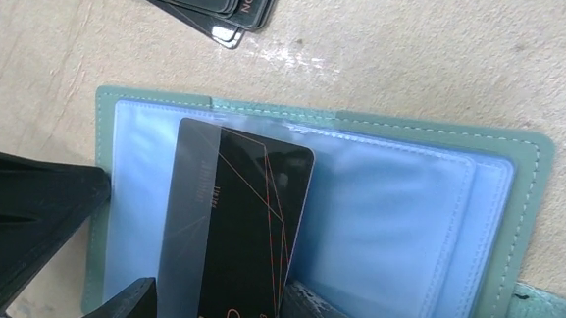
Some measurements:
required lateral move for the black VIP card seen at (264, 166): right
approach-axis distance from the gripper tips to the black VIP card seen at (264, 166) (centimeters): 2
